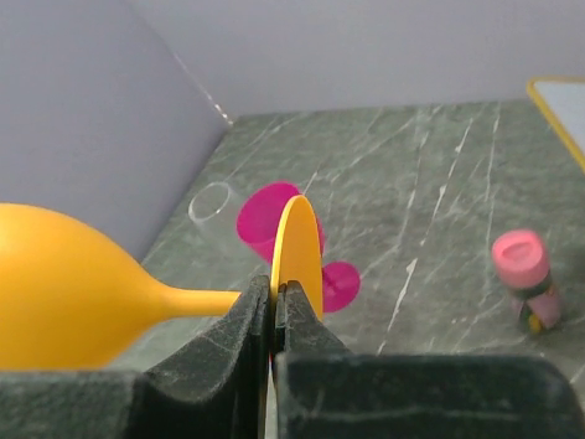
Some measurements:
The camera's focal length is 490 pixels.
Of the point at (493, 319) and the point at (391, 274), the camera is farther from the point at (391, 274).
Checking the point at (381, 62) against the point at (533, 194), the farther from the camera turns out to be the point at (381, 62).
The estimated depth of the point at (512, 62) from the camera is 627 millimeters.
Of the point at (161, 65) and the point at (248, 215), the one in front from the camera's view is the point at (248, 215).
